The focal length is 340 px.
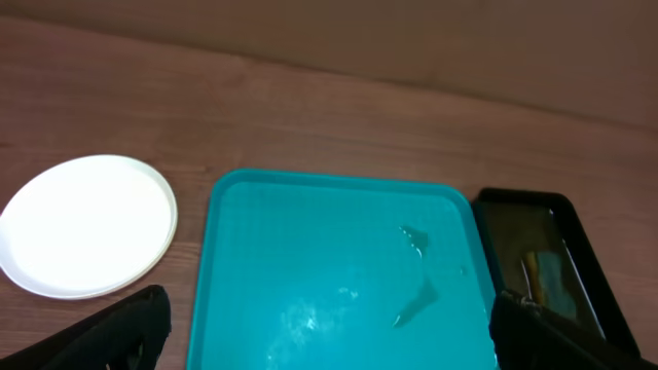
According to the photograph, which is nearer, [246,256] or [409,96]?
[246,256]

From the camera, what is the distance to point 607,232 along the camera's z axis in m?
0.619

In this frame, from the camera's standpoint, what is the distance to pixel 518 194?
57.0 centimetres

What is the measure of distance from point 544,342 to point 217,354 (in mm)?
388

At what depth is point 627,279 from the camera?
57.6 cm

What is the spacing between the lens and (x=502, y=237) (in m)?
0.552

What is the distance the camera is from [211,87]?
570 mm

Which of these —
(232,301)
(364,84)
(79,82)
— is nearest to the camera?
(232,301)

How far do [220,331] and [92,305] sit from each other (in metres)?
0.147

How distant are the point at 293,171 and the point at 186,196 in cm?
16.0

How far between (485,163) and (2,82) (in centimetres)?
79.7

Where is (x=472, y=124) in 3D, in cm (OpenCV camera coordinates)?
(28.8, -12.5, 67.9)

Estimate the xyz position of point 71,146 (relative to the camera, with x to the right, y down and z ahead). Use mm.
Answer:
(-363, -55, 462)

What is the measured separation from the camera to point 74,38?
21.84 inches

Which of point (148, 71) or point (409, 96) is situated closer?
point (148, 71)

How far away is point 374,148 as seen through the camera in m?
0.589

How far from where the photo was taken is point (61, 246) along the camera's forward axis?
395 millimetres
